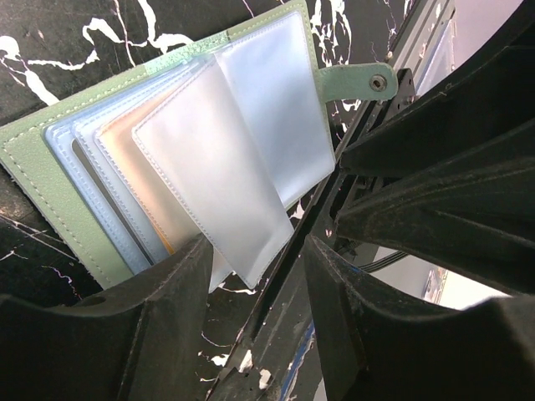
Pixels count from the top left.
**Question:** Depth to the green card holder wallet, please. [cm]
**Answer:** approx. 16.3 cm

